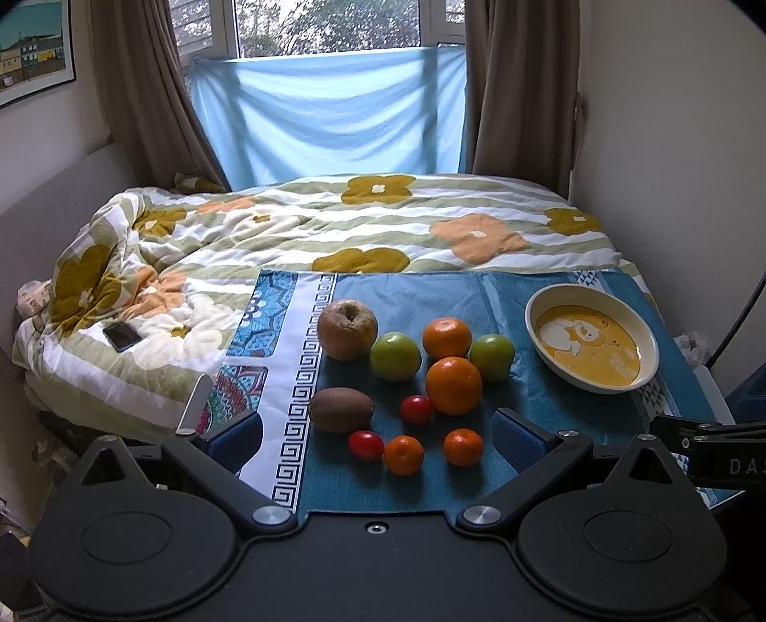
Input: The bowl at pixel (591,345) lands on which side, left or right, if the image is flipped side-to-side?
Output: left
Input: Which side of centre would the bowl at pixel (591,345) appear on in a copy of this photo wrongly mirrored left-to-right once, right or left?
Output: left
